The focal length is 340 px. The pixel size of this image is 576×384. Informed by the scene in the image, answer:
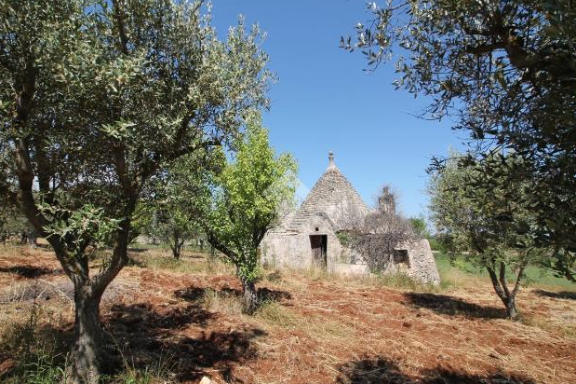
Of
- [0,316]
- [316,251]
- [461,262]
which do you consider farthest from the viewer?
[316,251]

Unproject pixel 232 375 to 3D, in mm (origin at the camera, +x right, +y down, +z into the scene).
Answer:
(-1096, 3585, 6731)

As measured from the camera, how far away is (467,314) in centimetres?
1374

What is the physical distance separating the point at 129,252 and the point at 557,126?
3158 cm

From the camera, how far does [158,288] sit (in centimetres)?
1334

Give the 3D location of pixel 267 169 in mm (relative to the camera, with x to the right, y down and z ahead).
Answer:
(-663, -735, 11095)

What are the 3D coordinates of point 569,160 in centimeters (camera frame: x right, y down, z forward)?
(218, -24, 266)

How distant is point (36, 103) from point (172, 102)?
2.09m

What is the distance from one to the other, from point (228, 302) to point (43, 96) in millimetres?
8249

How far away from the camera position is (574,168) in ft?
8.66

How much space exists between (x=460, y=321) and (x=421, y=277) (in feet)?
28.1

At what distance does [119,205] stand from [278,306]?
7.37 meters

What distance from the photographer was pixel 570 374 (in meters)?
8.37

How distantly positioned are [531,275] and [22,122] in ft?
133

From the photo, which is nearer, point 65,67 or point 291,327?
point 65,67

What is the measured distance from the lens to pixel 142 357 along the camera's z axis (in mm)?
6931

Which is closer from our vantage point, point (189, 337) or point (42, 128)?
point (42, 128)

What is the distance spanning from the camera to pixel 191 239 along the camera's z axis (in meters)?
27.3

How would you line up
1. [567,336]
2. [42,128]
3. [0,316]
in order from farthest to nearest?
[567,336]
[0,316]
[42,128]

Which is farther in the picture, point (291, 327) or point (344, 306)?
point (344, 306)

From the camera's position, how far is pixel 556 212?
2.81 meters

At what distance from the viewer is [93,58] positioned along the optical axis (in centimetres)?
427

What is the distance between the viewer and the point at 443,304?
50.7 feet
